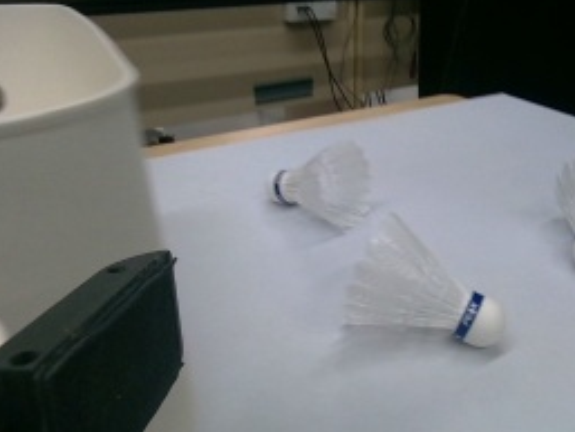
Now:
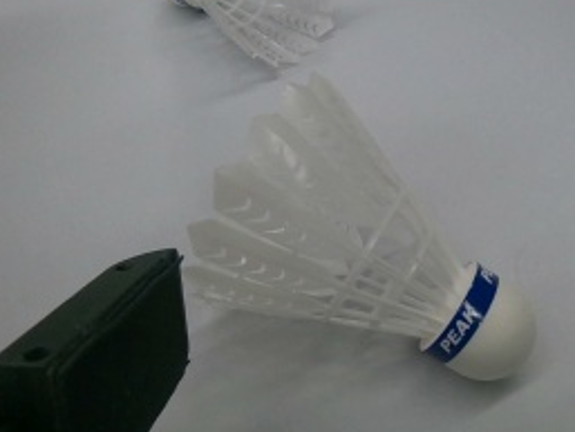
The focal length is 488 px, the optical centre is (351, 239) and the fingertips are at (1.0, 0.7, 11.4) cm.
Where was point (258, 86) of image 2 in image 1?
[334, 238]
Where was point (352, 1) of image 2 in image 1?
[378, 197]
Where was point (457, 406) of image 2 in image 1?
[471, 364]
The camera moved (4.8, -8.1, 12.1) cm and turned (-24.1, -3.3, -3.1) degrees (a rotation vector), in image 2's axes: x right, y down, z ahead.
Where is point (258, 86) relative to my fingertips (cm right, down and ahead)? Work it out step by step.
Match in image 1: (334, 238)
Lens distortion: small
Corrected for the turn = (334, 238) rotated by (24.1, 3.3, 3.1) degrees = (368, 19)
Disparity in x = 368 - 258 = 110 px
Pixels from centre = 368 - 351 = 17 px
Depth = (focal length * move right - pixels from centre * move ahead) / disparity = (488 * 4.8 - 17 * 12.1) / 110 = (2342.4 - 205.7) / 110 = 2136.7 / 110 = 19.4 cm
Right of the camera = (x - centre x) * depth / focal length = (258 - 351) * 19.4 / 488 = -3.7 cm
Down from the camera = (y - centre y) * depth / focal length = (86 - 239) * 19.4 / 488 = -6.1 cm
From the fingertips = (right, down, depth) - fingertips = (-3.7, -6.1, 19.4) - (1.0, 0.7, 11.4) = (-4.7, -6.8, 8.0) cm
Between the fingers? no
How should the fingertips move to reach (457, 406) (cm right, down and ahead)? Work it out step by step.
Match in image 1: (471, 364)
Lens distortion: small
Corrected for the turn = (471, 364) rotated by (24.1, 3.3, 3.1) degrees = (498, 163)
Disparity in y = 163 - 406 = -243 px
Pixels from centre = 163 - 239 = -76 px
Depth = (focal length * move down - pixels from centre * move ahead) / disparity = (488 * (-8.1) - (-76) * 12.1) / (-243) = (-3952.8 - (-919.6)) / (-243) = -3033.2 / (-243) = 12.5 cm
Right of the camera = (x - centre x) * depth / focal length = (457 - 351) * 12.5 / 488 = 2.7 cm
Down from the camera = (y - centre y) * depth / focal length = (406 - 239) * 12.5 / 488 = 4.3 cm
From the fingertips = (right, down, depth) - fingertips = (2.7, 4.3, 12.5) - (1.0, 0.7, 11.4) = (1.7, 3.6, 1.1) cm
Between the fingers? no
